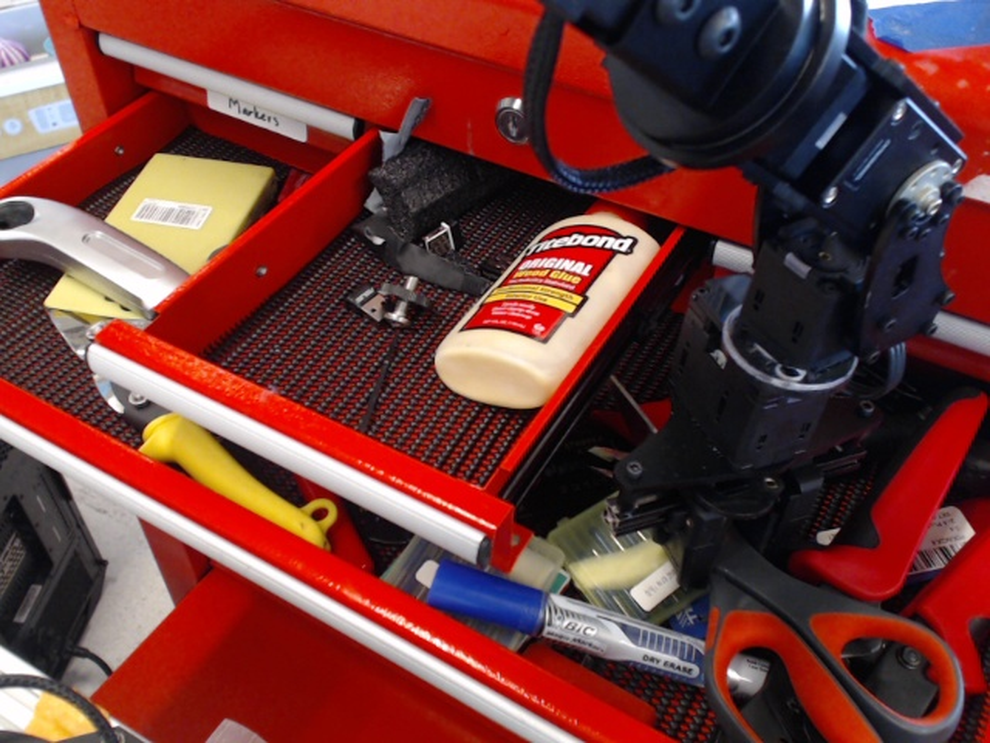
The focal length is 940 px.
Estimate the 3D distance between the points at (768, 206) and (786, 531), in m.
0.133
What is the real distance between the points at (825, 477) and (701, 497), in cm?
4.7
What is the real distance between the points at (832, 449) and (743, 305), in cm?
7.9
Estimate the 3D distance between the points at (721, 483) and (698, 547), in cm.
2.3
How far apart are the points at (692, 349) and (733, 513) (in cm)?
8.7
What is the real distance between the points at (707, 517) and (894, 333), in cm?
8.6
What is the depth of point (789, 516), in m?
0.331
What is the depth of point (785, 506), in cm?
33.0
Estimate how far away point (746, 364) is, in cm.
27.3
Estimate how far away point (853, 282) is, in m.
0.249
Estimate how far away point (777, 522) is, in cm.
33.7
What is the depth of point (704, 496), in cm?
31.3
